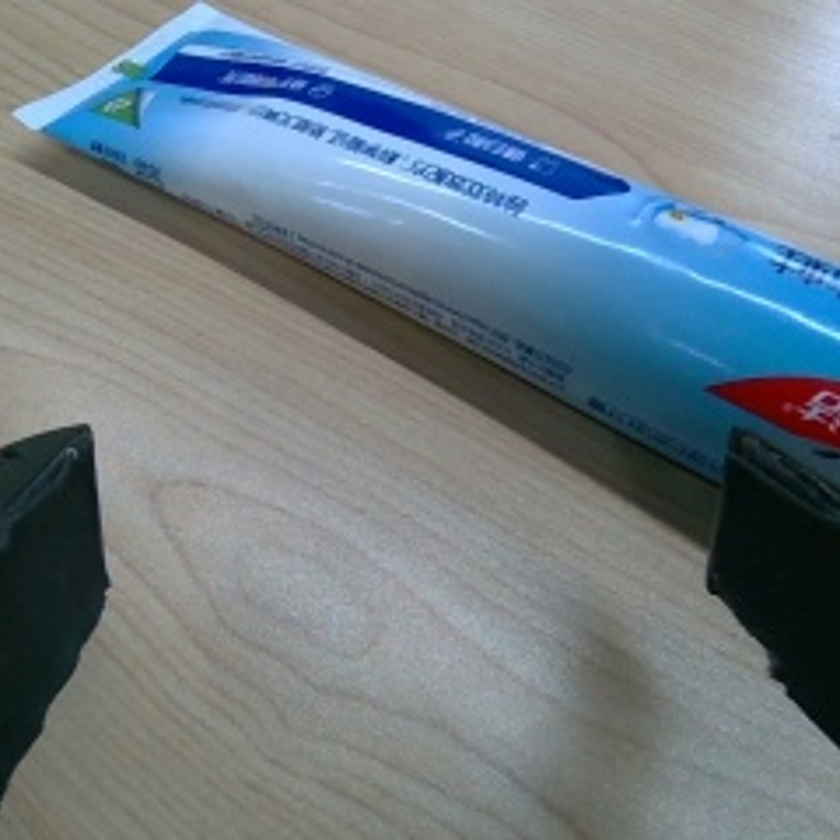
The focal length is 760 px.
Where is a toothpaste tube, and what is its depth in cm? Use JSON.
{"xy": [666, 316], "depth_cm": 11.4}
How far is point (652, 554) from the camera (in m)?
0.125
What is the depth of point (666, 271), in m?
0.115
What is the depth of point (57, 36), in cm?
19.7
